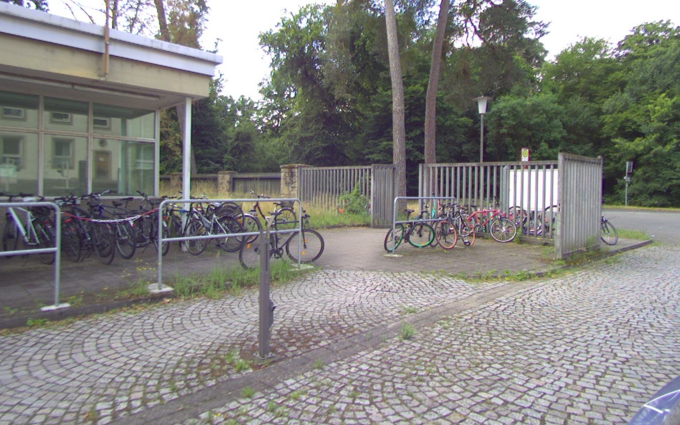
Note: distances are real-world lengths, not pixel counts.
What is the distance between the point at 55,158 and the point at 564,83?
5132 centimetres

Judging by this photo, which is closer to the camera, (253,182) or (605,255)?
(605,255)

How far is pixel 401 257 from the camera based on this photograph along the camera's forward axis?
28.2 ft

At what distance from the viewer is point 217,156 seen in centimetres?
4832

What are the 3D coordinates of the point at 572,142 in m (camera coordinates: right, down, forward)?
(25.34, -7.48, 49.98)

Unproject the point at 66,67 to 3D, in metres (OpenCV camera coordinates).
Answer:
(-4.36, -2.22, 6.57)

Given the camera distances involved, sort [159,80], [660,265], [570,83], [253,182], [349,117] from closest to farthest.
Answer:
[159,80] → [660,265] → [253,182] → [349,117] → [570,83]

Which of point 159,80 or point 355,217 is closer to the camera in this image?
point 159,80

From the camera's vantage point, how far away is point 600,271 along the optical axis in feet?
28.7

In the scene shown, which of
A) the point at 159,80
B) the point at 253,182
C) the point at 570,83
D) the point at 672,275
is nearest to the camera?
the point at 159,80

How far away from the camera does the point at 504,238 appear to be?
41.3 ft

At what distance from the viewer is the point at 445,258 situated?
8856mm

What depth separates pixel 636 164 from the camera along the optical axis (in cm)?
4071

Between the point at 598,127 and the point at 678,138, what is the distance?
27.9 feet

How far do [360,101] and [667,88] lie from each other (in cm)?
3069

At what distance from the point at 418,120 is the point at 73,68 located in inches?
1560

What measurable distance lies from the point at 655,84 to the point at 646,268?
1834 inches

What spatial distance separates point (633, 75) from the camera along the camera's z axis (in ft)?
154

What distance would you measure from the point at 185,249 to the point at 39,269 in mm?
2677

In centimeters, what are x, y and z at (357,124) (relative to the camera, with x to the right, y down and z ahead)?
(200, -1033, 5325)

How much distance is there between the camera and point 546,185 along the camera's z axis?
12.0 metres

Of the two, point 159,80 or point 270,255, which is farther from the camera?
point 159,80

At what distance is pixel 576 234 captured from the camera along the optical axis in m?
9.91
